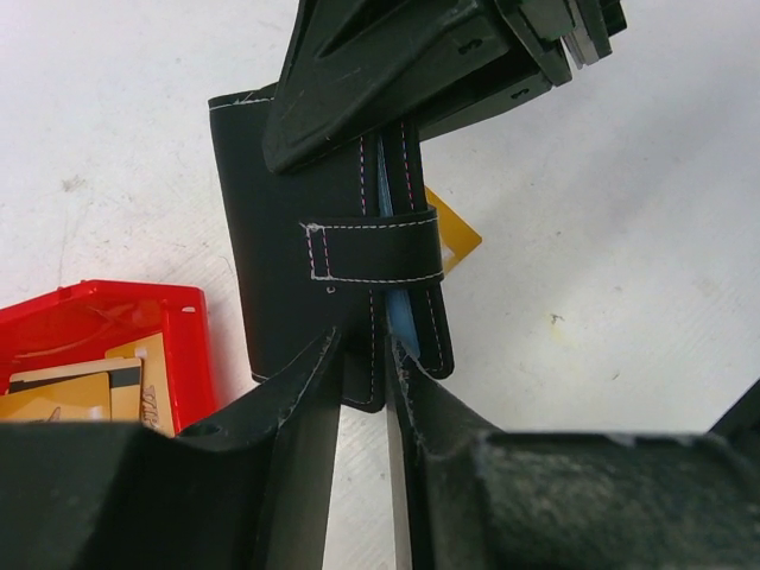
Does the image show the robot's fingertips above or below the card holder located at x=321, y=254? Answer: below
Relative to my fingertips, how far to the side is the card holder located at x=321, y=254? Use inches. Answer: 0.5 to the left
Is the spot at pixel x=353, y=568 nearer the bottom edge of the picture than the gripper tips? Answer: yes
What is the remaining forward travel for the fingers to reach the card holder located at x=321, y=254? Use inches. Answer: 0.5
